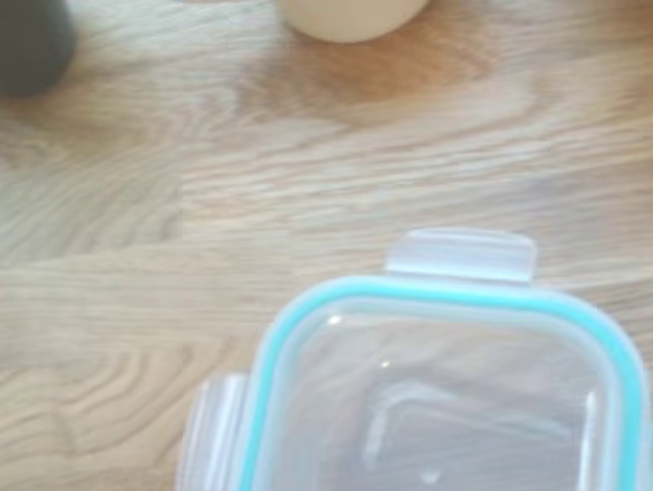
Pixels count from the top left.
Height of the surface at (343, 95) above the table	0 mm
